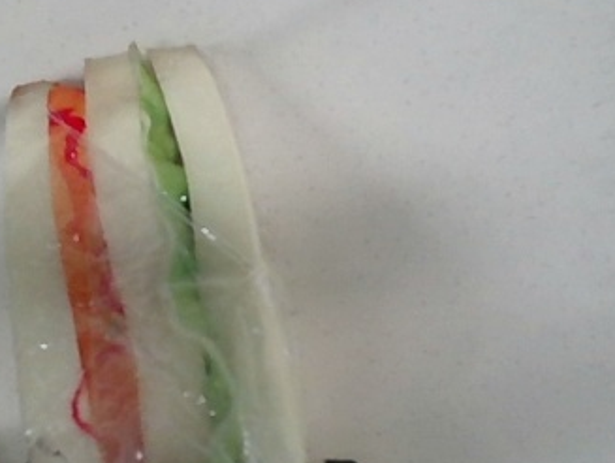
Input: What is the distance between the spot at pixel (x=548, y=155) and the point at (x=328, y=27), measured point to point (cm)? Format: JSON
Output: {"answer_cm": 6.0}
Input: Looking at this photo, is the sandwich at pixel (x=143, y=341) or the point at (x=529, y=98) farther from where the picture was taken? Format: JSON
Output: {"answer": "point at (x=529, y=98)"}
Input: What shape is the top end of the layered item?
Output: Its layers have rounded corners at the top end and run down in long, slightly curved strips.
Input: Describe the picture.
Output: A sandwich with pale bread-like layers and orange-red and green fillings, wrapped in clear plastic, lies on a plain white speckled surface.
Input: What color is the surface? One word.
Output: White
